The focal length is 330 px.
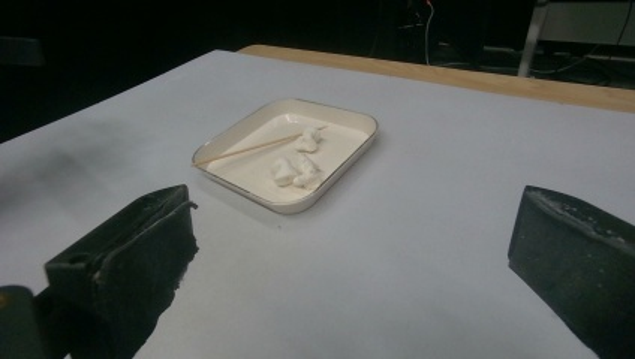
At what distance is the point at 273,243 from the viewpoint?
24.9 cm

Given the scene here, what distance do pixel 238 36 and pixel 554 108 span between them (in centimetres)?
104.6

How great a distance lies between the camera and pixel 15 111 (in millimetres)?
727

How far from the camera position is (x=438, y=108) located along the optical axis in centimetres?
36.6

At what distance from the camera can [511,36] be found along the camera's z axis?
1.525m

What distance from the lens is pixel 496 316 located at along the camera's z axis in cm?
18.3

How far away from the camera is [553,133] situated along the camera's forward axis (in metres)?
0.301

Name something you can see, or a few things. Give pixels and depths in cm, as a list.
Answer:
- skewer [249,148]: 34.5 cm

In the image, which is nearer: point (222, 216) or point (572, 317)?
point (572, 317)

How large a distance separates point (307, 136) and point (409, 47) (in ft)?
5.306

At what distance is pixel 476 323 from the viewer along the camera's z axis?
0.181 meters

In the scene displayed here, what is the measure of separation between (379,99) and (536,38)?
4.728ft

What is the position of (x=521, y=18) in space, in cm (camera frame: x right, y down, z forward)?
(92.6, -72.6, 145.8)

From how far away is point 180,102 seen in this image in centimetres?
48.5

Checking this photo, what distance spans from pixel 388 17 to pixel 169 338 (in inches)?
64.72

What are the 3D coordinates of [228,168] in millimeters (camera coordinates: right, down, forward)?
(-90, -11, 331)

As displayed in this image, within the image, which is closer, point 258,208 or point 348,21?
point 258,208

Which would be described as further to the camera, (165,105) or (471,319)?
(165,105)
